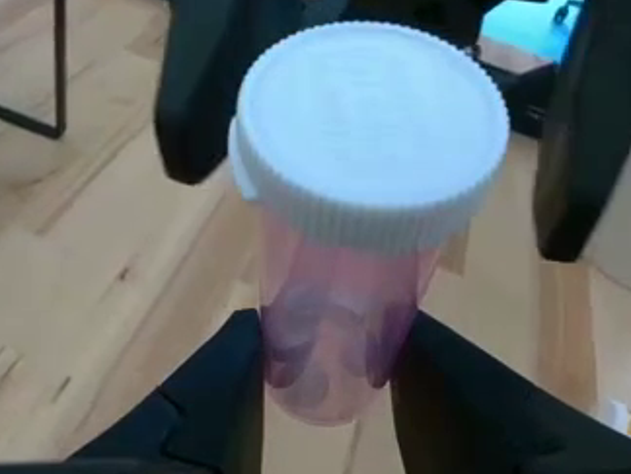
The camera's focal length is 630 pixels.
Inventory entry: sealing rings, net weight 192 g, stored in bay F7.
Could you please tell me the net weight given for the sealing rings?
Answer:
The net weight given for the sealing rings is 192 g.
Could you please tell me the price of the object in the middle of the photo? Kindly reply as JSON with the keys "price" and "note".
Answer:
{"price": null, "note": "Sorry, the price can't be told from the photo."}
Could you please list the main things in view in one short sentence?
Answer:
I can see a translucent pink bottle with a white cap, dark gripper parts, a light wooden floor and a bright blue area at the top right.
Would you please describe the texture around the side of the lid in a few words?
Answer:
Fine vertical ridges
Where along the depth axis is the pink bottle seen at 347,205, counting from the camera?
Answer:
2.3 inches
